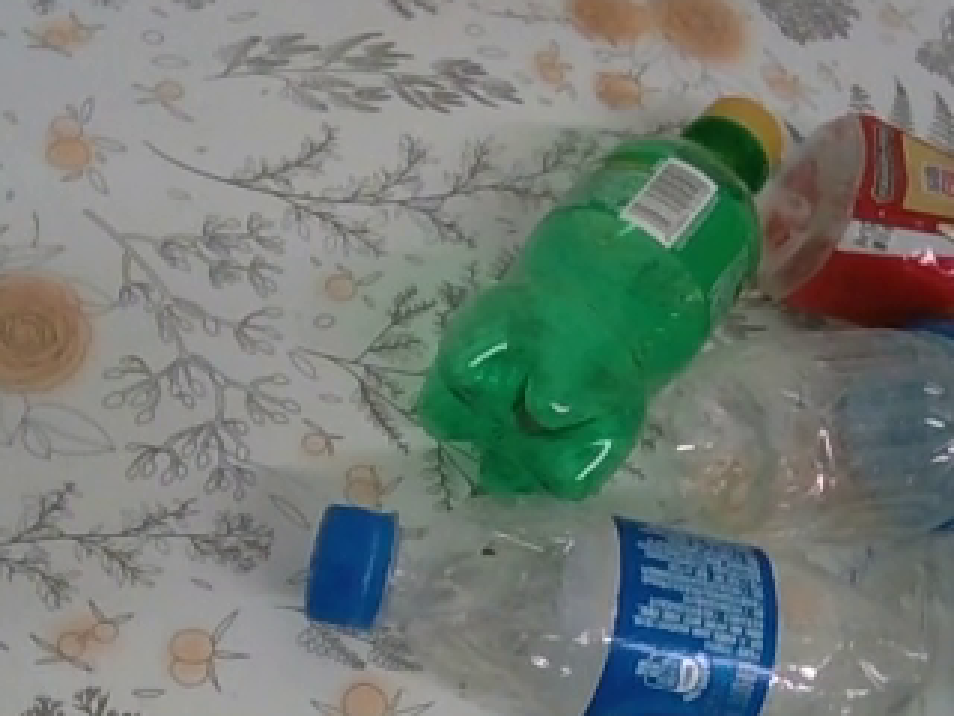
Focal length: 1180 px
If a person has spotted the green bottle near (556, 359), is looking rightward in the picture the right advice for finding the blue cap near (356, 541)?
No.

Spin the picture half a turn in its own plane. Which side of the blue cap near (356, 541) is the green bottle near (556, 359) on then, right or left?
Left.

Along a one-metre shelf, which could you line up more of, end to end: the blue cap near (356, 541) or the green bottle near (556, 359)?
The blue cap.

